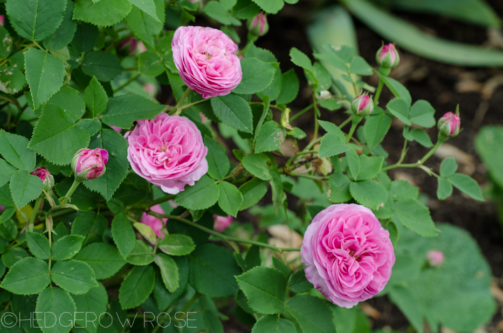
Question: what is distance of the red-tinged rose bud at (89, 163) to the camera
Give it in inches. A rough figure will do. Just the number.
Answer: 15

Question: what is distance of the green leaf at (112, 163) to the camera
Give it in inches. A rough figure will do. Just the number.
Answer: 16

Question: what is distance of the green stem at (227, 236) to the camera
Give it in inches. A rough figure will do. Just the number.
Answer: 19

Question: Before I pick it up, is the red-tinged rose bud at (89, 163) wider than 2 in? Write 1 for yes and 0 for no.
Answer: 0

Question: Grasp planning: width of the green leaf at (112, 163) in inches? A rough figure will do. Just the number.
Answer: 1

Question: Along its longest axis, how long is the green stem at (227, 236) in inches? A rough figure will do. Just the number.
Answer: 5

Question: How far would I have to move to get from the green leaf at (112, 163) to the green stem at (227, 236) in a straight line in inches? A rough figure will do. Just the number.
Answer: 5

